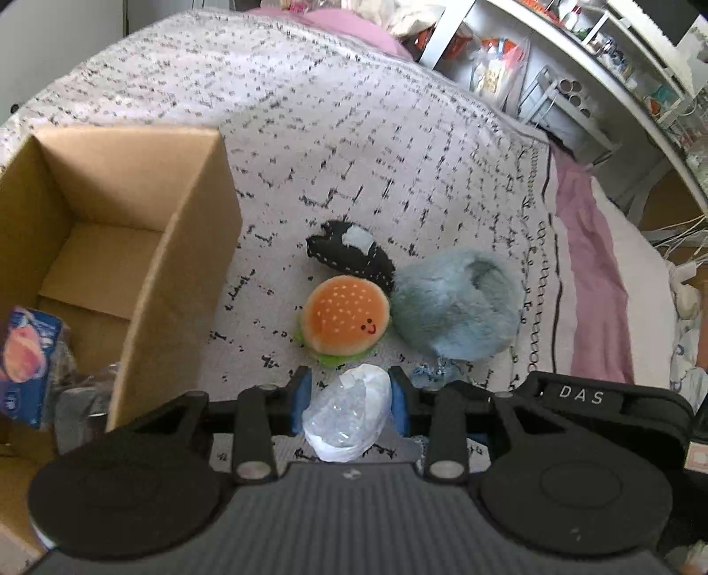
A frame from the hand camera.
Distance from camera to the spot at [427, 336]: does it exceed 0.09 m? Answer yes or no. Yes
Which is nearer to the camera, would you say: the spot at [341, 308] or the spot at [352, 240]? spot at [341, 308]
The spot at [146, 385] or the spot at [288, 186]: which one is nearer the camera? spot at [146, 385]
